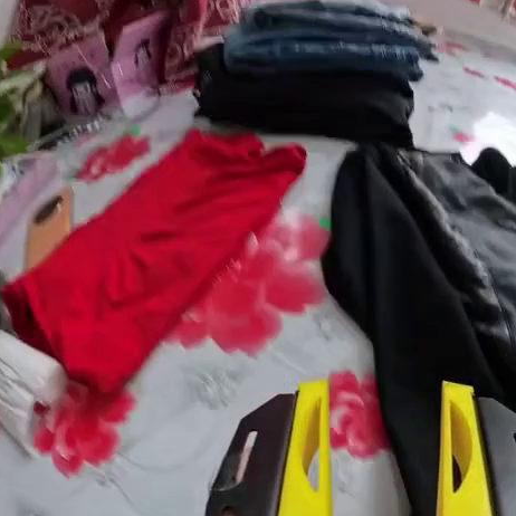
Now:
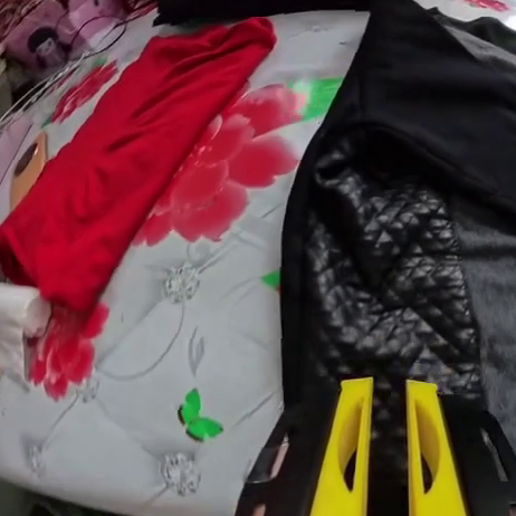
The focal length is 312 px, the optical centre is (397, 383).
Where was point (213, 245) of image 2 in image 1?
[250, 360]
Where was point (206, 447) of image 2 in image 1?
out of view
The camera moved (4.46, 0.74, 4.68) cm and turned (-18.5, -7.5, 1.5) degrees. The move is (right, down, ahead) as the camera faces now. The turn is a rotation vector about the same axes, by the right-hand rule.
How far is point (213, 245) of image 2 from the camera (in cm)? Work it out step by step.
In image 1: (250, 360)
Lens distortion: too large to triangulate
Depth: about 20.1 cm
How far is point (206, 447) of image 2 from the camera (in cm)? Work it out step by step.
In image 1: out of view, so can't triangulate
Depth: about 19.1 cm
